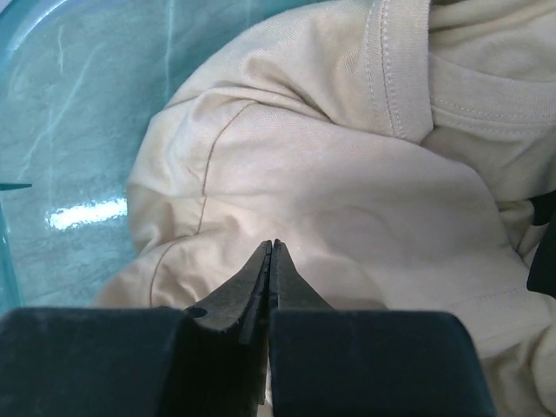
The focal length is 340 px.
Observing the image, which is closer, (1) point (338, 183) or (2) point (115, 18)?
(1) point (338, 183)

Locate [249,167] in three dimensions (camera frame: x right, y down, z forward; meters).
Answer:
(-0.016, -0.018, 0.157)

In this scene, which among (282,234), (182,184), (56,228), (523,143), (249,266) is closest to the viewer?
(249,266)

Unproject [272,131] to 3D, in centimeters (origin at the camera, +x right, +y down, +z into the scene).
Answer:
(-0.5, -3.2, 14.5)

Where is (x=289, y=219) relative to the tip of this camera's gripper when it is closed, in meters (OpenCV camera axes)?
(0.008, -0.012, 0.032)

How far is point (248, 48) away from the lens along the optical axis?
14.1 centimetres

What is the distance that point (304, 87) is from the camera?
13.9 centimetres

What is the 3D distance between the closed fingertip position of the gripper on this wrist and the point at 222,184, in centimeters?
4.3

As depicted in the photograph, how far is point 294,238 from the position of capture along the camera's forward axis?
189 mm

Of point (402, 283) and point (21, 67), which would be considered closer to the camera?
point (402, 283)

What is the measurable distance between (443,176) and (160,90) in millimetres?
161

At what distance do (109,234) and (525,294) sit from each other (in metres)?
0.232

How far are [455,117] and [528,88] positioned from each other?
27 mm

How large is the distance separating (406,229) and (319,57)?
0.294 feet

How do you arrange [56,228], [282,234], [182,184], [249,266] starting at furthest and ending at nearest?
[56,228] > [282,234] > [182,184] > [249,266]

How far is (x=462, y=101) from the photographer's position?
0.439ft

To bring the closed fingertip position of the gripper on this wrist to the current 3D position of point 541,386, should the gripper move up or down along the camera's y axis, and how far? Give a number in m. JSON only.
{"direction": "down", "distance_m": 0.074}

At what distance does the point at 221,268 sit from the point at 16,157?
14.4 cm

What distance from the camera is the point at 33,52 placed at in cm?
19.8

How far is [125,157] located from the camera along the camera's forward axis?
206 mm

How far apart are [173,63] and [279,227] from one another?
0.113 metres

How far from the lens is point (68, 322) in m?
0.033

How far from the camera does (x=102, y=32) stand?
0.643 feet

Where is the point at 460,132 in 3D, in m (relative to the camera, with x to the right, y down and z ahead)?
(0.074, -0.031, 0.143)

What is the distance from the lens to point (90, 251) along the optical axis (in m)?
0.215

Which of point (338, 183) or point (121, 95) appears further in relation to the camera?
point (121, 95)

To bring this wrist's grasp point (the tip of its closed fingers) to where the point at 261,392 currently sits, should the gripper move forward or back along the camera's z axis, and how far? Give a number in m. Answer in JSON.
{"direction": "back", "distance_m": 0.073}
